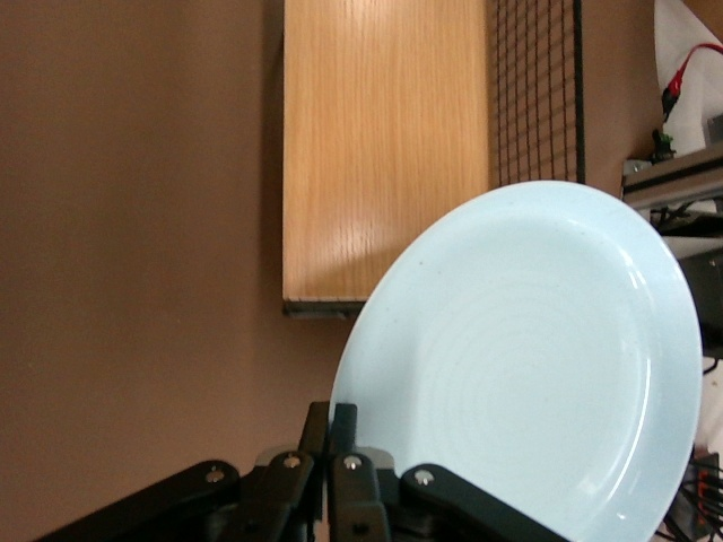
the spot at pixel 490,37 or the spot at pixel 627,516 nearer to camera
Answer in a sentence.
The spot at pixel 627,516 is closer to the camera.
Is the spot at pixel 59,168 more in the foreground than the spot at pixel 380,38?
no
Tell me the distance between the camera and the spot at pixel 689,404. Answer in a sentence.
It's 181 millimeters away.
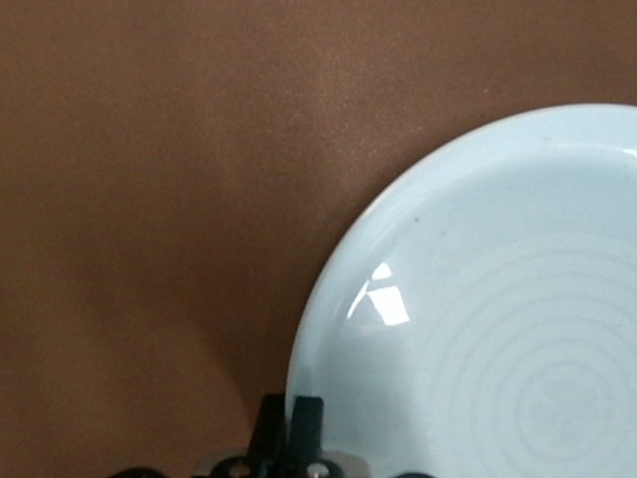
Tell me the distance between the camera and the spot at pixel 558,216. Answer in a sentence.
It's 157 millimeters away.
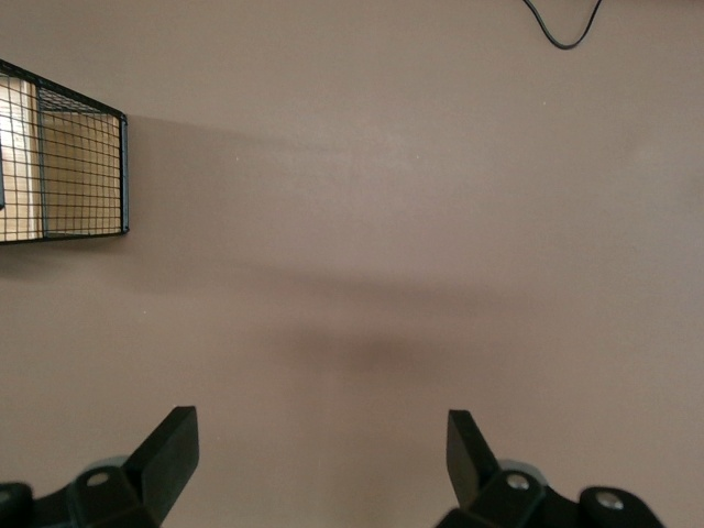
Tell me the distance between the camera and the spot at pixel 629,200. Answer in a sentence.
It's 540 millimeters away.
